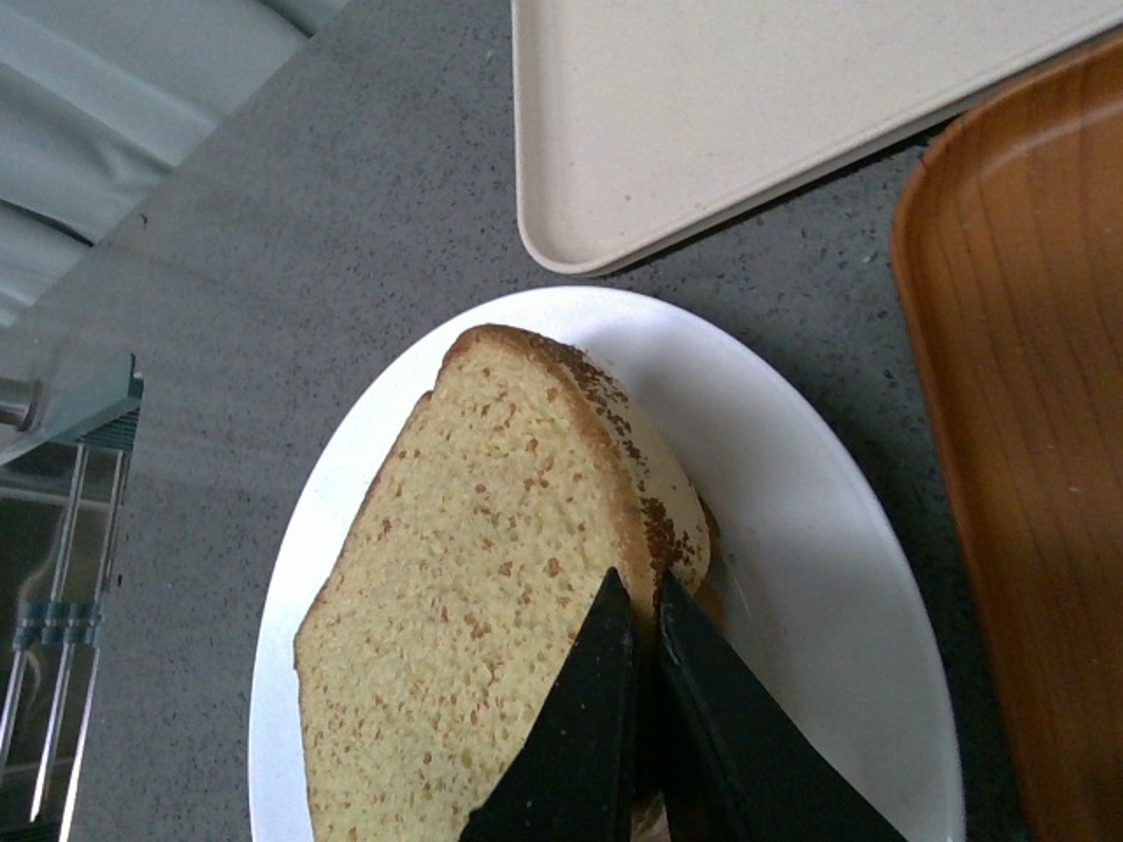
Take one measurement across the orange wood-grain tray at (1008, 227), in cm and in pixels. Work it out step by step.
Actual span ≈ 13.0 cm
Edges: (1007, 88), (1007, 742)
Span in the image = 742 − 88 = 654 px
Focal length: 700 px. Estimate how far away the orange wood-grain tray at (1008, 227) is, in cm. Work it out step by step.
Depth = focal length × actual span ÷ span in the image = 700 × 13.0 ÷ 654 = 13.9 cm
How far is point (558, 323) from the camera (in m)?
0.186
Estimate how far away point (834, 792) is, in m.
0.062
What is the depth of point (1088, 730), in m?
0.122
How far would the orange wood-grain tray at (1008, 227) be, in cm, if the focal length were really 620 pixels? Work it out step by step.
Depth = focal length × actual span ÷ span in the image = 620 × 13.0 ÷ 654 = 12.3 cm
